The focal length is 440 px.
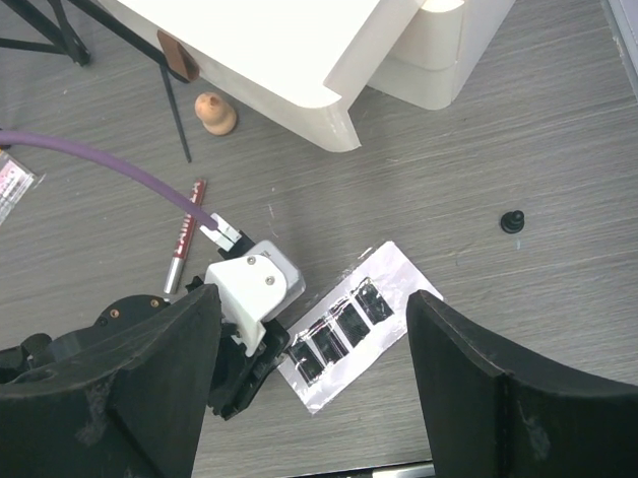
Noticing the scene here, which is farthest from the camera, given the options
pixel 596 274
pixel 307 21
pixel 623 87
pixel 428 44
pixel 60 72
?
pixel 60 72

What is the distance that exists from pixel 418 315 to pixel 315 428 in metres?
0.33

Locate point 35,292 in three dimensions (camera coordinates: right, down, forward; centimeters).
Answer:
(-33.6, 6.4, 51.6)

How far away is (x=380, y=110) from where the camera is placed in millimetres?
474

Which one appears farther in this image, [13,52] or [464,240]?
[13,52]

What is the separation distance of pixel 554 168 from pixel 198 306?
1.337 ft

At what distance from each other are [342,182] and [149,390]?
393 millimetres

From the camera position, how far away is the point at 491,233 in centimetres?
42.3

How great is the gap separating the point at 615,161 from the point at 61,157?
620mm

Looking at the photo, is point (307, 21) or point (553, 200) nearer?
point (307, 21)

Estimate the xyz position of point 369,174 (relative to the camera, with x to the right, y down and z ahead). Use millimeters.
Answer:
(53, -68, 462)

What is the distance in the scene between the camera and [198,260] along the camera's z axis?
0.48m

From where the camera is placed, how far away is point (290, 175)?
1.575 feet

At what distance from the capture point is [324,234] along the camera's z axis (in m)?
0.46

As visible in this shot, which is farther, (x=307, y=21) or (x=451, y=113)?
(x=451, y=113)

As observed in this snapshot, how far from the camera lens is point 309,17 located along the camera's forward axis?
26.3 centimetres

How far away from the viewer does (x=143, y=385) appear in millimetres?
85

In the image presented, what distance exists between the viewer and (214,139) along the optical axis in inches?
20.04

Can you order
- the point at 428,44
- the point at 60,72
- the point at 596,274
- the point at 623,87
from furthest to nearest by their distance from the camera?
1. the point at 60,72
2. the point at 623,87
3. the point at 596,274
4. the point at 428,44

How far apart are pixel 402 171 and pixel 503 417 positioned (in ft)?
1.31

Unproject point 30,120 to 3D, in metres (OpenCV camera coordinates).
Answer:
(-0.377, -0.155, 0.573)

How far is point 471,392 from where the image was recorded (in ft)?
0.28

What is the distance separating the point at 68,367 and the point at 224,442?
0.40 meters
